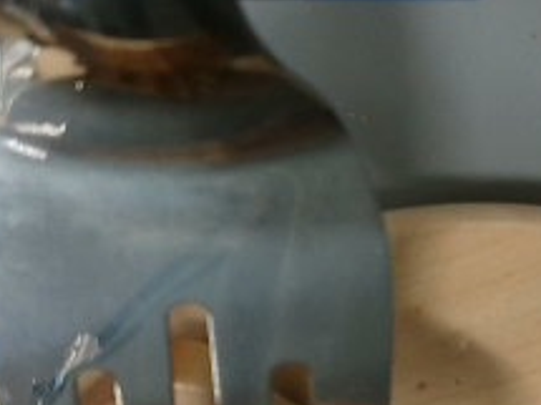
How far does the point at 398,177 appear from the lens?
0.14 meters

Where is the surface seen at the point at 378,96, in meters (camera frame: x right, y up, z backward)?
(0.019, 0.018, -0.132)

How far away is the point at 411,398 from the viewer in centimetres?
13.2

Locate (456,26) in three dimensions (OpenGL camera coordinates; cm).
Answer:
(3.2, 3.0, -12.8)

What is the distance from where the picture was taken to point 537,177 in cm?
13.8

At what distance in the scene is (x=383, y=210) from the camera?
140 millimetres

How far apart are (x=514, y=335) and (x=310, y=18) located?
63mm

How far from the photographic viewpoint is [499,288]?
0.411 feet

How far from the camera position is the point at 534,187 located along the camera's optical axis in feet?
0.46

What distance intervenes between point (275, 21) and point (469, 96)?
0.04 meters

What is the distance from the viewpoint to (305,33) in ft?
0.42

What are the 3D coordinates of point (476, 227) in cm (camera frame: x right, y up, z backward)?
(3.3, -0.4, -12.2)

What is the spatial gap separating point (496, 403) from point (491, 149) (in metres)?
0.04

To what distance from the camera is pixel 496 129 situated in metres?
0.14

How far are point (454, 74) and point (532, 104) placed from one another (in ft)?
0.05

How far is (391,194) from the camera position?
13.8 cm

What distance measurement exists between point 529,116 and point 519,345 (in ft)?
0.13
